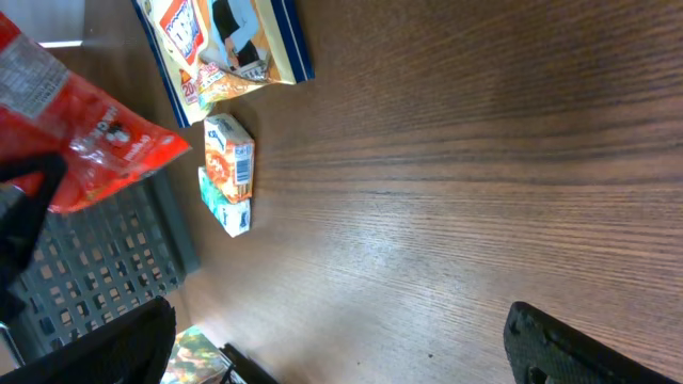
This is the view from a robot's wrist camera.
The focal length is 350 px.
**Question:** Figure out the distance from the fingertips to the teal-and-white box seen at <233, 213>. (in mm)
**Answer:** 293 mm

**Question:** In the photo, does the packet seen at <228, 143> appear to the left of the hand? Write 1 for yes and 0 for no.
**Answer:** 1

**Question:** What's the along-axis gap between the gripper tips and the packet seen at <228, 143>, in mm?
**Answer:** 226 mm

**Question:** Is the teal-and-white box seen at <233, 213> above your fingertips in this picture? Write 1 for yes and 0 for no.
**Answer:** 1

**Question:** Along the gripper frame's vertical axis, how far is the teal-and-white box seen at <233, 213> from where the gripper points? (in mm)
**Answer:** down 102 mm

